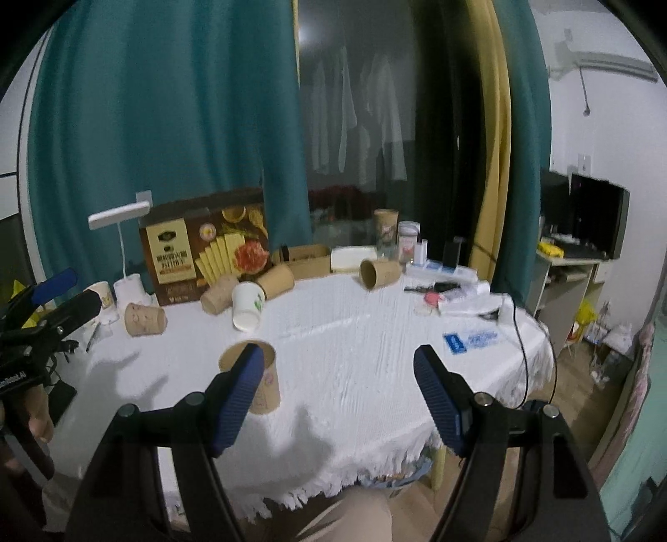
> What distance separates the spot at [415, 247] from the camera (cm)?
66.5 centimeters or so.
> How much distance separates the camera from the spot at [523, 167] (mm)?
754 millimeters, roughly.
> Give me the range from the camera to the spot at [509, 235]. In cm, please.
Around 91.3 centimeters.
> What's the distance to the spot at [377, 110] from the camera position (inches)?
37.9 inches.
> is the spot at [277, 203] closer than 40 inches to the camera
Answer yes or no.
yes
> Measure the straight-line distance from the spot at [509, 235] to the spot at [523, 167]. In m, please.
roughly 0.305 meters
